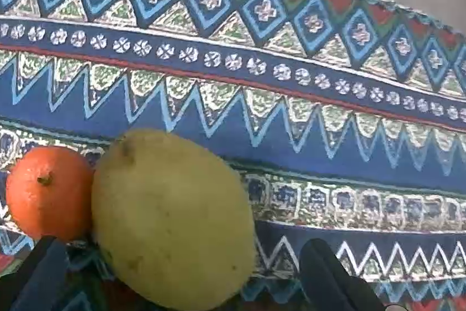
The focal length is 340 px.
To grasp the larger yellow-green fruit at pixel x=174, y=230, the gripper must open about 2.4 in.
The depth of the orange at pixel x=51, y=182 is 5.3 in.
Measured from the camera, the larger yellow-green fruit at pixel x=174, y=230 is 4.6 in away.
Measured in 3D, the distance from the orange at pixel x=51, y=182 to the larger yellow-green fruit at pixel x=174, y=230 is 2.2 in.
